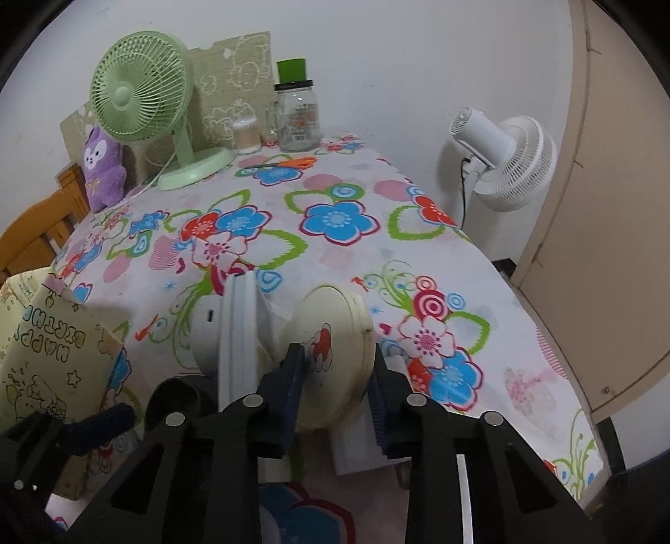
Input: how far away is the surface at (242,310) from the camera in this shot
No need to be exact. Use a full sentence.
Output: The surface at (242,310) appears at a camera distance of 135 mm.
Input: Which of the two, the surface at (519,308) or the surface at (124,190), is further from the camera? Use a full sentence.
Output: For the surface at (519,308) versus the surface at (124,190), the deeper object is the surface at (124,190).
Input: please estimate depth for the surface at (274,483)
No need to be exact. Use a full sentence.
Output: Seen from the camera, the surface at (274,483) lies at a depth of 106 mm.
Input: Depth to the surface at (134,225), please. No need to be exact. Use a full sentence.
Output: From the look of it, the surface at (134,225) is 309 mm from the camera.
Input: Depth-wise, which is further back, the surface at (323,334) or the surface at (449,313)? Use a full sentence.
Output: Of the surface at (323,334) and the surface at (449,313), the camera is farther from the surface at (449,313).
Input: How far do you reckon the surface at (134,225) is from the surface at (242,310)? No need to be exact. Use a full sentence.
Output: The real-world distance between the surface at (134,225) and the surface at (242,310) is approximately 332 mm.
